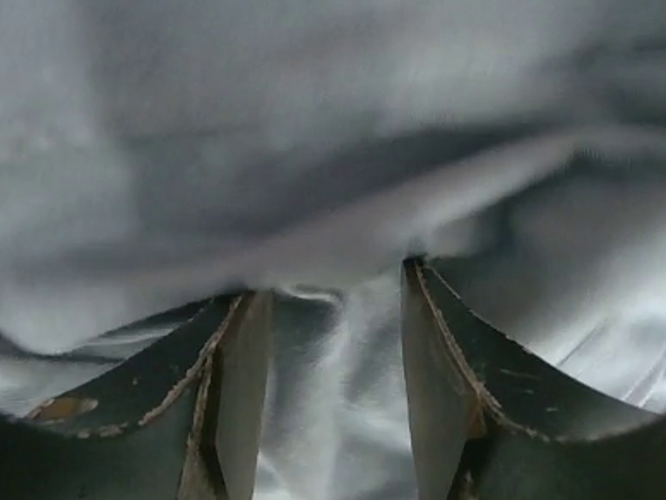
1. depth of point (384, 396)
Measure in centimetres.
15.6
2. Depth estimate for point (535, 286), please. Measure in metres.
0.137
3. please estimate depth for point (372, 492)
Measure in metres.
0.179
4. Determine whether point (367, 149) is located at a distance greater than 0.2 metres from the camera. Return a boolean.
False
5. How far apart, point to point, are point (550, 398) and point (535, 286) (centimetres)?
6.3
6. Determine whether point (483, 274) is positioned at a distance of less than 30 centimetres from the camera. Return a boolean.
True
